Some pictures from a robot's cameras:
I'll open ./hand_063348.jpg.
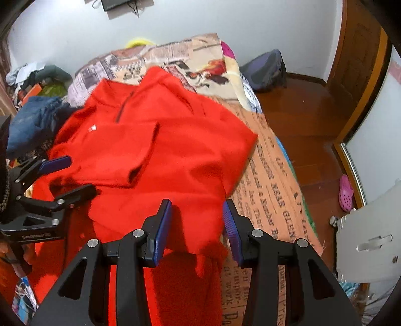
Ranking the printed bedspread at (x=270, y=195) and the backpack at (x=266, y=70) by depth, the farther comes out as the backpack.
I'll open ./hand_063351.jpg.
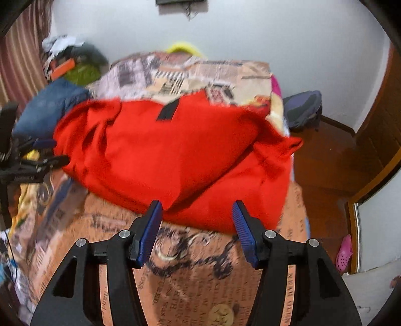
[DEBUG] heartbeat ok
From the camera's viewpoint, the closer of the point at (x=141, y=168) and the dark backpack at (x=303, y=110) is the point at (x=141, y=168).
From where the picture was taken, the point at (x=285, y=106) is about 1.043 m away.
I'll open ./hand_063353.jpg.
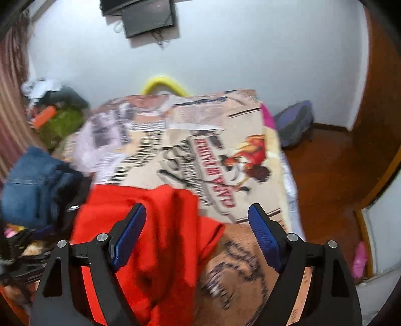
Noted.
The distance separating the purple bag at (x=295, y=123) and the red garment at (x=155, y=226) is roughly 1.210 m.
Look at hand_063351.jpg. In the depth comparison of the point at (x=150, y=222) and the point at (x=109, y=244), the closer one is the point at (x=109, y=244).
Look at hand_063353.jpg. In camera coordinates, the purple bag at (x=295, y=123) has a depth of 0.968 m.
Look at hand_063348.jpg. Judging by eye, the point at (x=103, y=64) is 0.498 m from the camera.
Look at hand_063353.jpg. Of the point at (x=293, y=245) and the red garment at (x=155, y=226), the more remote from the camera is the red garment at (x=155, y=226).
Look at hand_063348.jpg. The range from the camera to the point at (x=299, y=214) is 0.154 m.
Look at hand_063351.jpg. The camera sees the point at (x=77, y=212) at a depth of 0.190 m.
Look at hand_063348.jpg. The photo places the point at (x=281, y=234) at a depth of 0.137 m.
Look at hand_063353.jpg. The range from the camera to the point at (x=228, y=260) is 0.182 m.
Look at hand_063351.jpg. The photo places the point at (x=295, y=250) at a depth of 0.061 m.
